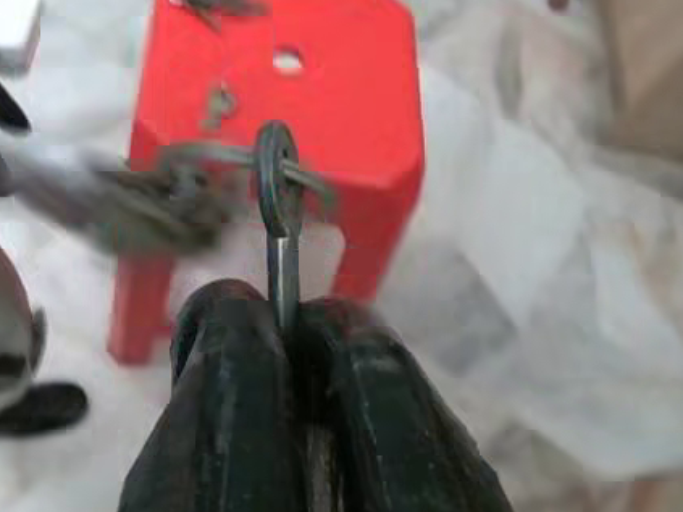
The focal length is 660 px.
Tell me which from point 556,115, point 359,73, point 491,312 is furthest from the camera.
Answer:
point 556,115

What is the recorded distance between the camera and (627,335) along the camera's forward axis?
106.7cm

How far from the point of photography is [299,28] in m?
0.636

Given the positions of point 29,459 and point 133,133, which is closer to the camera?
point 133,133

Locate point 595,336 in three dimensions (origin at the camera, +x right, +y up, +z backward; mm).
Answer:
(391, -127, -1051)

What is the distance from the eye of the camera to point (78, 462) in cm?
77.1

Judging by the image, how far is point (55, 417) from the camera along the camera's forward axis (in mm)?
772

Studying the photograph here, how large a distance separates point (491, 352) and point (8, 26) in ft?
2.737

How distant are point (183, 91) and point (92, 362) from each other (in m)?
0.439

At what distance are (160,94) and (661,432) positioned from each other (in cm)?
86.5

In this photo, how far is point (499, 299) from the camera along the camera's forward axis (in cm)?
104.2

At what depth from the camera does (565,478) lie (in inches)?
36.51

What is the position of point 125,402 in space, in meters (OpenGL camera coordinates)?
(-0.286, -0.194, -0.821)

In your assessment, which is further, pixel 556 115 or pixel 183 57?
pixel 556 115

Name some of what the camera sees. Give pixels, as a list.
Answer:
- key ring (225, 152)
- keys (136, 197)

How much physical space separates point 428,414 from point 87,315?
879 millimetres

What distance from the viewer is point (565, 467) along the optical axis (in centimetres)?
93.5

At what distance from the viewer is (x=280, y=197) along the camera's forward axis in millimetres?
101
